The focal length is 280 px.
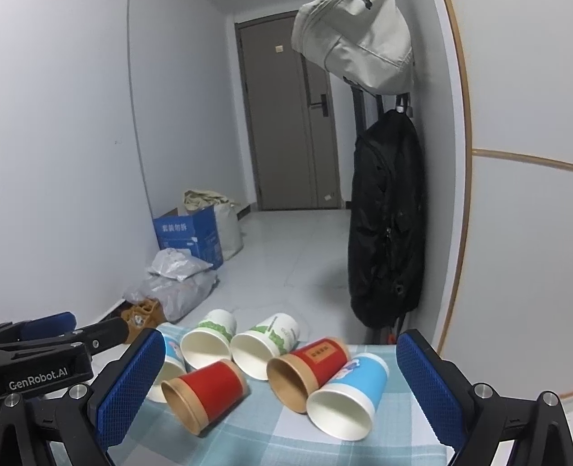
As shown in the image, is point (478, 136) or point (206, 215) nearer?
point (478, 136)

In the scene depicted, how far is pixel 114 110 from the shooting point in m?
1.050

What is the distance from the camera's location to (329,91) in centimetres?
210.4

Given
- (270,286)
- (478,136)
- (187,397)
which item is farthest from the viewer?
(270,286)

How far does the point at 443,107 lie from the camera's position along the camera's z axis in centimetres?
30.6

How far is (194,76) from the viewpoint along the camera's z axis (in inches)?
65.85

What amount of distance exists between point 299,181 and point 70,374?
2438mm

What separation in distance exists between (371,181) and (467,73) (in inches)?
9.66

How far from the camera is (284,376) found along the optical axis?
284mm

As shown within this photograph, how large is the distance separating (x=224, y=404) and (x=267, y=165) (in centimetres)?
237.9

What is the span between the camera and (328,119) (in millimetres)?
2194

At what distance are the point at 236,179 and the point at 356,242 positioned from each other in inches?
77.89

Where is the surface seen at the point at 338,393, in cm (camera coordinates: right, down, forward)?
(4.4, 13.2, 20.1)

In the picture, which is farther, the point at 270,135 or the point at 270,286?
the point at 270,135

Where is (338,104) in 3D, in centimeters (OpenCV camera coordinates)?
(43.6, -107.4, 212.3)

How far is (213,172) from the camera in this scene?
6.519 feet

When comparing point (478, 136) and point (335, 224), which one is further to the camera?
point (335, 224)

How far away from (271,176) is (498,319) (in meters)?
2.324

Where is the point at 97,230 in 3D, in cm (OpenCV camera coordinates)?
(-81.6, -2.2, 100.9)

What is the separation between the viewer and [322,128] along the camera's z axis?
223.4 centimetres

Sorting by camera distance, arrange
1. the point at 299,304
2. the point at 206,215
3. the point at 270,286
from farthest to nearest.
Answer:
the point at 206,215, the point at 270,286, the point at 299,304

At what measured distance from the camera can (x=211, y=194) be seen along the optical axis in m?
1.594

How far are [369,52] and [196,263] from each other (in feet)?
3.809
